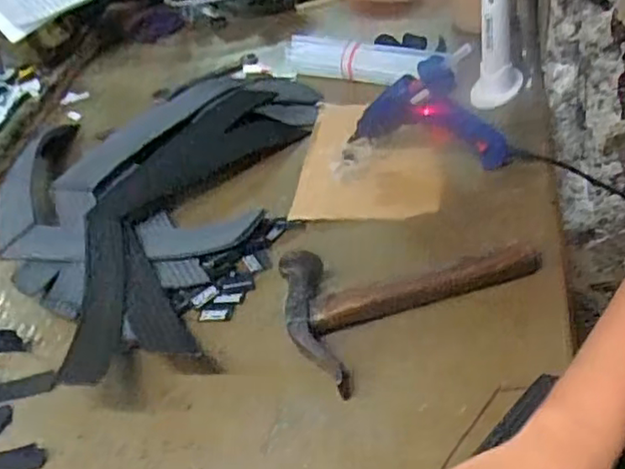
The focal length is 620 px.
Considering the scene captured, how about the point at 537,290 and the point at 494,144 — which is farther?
the point at 494,144

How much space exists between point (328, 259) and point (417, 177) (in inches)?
4.22

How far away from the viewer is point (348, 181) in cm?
56.7

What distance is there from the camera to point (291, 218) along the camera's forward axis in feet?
1.825

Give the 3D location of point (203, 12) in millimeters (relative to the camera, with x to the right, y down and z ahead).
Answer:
(-123, -267, 856)

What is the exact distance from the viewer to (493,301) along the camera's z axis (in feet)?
1.463

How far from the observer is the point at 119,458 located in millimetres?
421

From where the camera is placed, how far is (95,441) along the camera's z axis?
436mm

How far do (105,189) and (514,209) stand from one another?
36.6 cm

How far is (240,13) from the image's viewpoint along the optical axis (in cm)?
85.2

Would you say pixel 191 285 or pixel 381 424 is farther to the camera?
pixel 191 285

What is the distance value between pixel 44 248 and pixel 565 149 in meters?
0.510

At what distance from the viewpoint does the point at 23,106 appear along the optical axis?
0.764m

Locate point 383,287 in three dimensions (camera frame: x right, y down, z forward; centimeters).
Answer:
(5.2, 3.9, 45.1)

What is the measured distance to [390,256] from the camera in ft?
1.618

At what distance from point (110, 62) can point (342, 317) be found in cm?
52.9

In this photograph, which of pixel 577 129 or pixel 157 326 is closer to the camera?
pixel 157 326

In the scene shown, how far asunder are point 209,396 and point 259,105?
326 millimetres

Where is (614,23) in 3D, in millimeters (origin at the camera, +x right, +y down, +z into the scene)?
(252, -176, 507)

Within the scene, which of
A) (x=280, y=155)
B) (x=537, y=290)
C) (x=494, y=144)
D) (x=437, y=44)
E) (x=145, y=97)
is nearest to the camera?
(x=537, y=290)

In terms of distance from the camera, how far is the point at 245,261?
529mm

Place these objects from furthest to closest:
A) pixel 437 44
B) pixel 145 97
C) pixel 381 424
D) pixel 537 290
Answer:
pixel 145 97 → pixel 437 44 → pixel 537 290 → pixel 381 424

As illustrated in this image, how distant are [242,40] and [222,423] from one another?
22.02 inches
